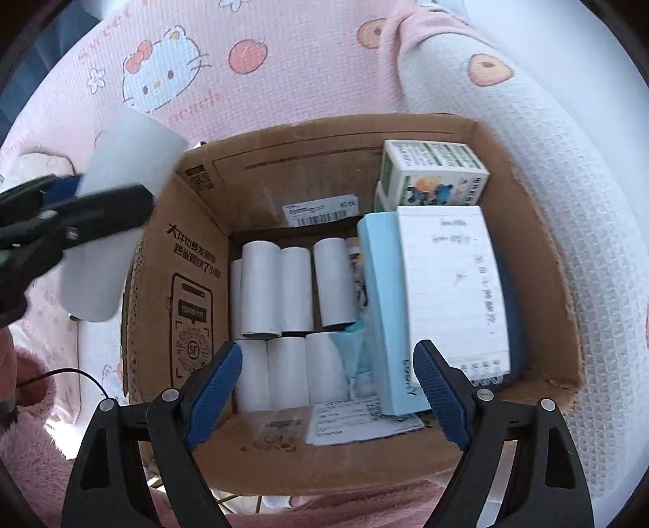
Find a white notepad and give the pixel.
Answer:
[450, 288]

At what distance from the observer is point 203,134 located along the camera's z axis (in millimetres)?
388

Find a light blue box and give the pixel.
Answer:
(381,308)
